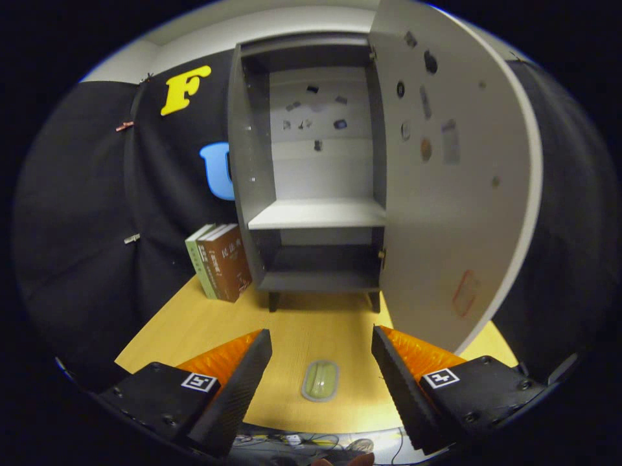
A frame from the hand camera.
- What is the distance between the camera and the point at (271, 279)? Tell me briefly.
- About 40.6 cm.
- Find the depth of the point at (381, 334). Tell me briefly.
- Maybe 11.4 cm.
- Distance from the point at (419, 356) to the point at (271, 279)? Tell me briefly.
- Roughly 35.4 cm in a straight line.
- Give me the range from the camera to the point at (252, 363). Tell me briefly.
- Maybe 9.4 cm.
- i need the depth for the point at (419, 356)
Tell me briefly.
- Somewhere near 8.1 cm.
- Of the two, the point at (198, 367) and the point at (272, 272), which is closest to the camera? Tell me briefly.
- Looks like the point at (198, 367).
